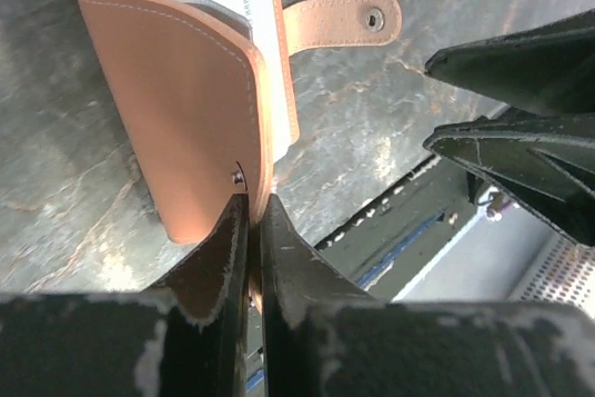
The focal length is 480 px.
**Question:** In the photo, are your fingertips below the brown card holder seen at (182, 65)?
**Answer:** Yes.

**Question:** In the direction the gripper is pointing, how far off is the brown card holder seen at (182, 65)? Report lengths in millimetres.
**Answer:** 18 mm.

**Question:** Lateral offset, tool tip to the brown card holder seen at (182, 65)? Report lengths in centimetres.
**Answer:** Looks like 1.9 cm left.

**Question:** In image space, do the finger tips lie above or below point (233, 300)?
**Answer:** The finger tips appear above point (233, 300) in the photo.

